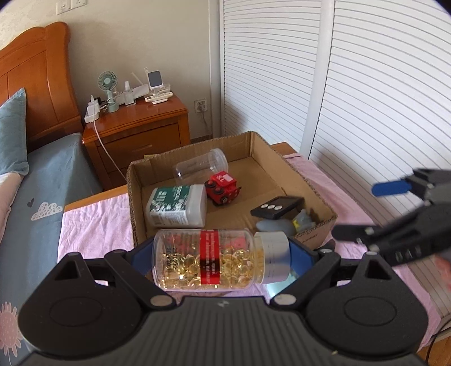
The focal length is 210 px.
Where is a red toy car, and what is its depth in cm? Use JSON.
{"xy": [221, 187], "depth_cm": 34.0}
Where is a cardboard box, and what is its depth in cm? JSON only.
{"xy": [265, 176], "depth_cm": 39.8}
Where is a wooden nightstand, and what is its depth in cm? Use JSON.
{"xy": [135, 131], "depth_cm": 80.5}
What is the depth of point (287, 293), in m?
0.063
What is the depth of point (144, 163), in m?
0.357
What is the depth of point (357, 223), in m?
0.321
